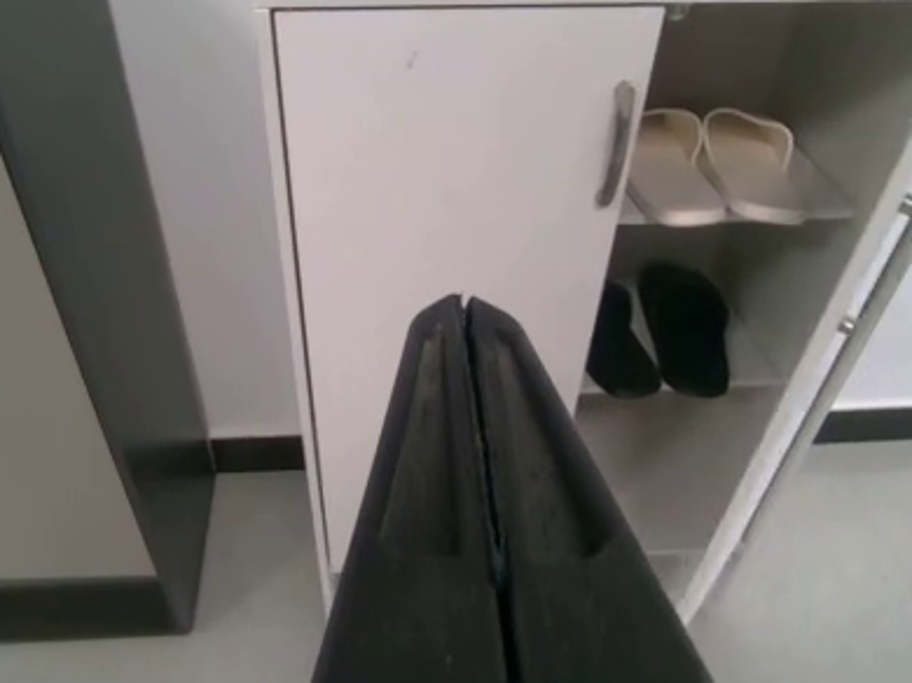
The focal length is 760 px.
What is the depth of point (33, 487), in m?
0.760
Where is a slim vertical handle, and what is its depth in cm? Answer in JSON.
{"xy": [625, 92], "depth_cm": 51.6}
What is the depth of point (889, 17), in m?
0.625
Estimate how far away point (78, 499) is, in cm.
77.6
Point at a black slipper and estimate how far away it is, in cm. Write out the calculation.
Location: (681, 300)
Opposite edges: (651, 330), (723, 330)
Size in the image = 723 - 651 = 72 px
Physical size: about 7.9 cm
Distance = focal length * physical size / size in the image = 760 * 7.9 / 72 = 83.4 cm
